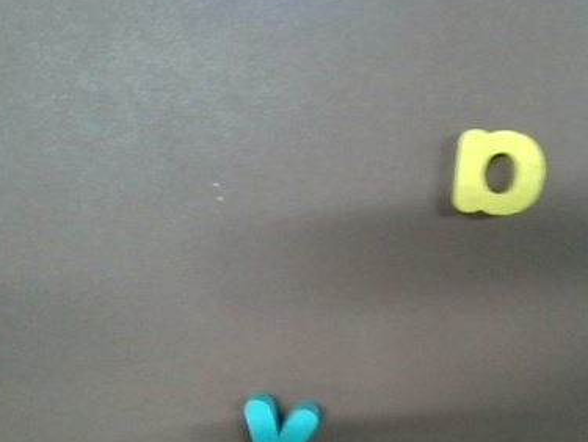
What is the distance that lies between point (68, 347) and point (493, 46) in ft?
0.538

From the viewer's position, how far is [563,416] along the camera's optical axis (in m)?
0.187

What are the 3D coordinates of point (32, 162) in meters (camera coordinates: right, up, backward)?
(-0.081, 0.018, -0.198)

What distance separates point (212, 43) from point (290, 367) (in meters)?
0.103

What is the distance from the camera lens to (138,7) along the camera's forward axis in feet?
0.620

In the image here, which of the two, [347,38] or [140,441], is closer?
[347,38]

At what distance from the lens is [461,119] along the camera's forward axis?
0.181 meters

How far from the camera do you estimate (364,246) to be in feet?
0.619

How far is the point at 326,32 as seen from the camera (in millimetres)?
183

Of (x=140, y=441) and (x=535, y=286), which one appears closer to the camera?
(x=535, y=286)

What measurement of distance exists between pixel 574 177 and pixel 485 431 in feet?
0.283

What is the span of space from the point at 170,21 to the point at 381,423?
142 mm

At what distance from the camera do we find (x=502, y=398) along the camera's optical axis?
0.189 meters

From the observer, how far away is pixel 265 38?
186mm

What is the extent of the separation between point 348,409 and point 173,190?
9.0 cm

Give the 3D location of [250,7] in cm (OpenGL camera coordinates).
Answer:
(-1.2, 6.2, -18.5)

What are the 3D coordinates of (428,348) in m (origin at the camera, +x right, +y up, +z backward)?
(0.043, -0.041, -0.190)

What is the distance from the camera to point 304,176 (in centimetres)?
18.9

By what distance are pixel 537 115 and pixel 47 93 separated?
14.8 cm

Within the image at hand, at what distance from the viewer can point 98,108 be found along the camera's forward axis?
0.635ft
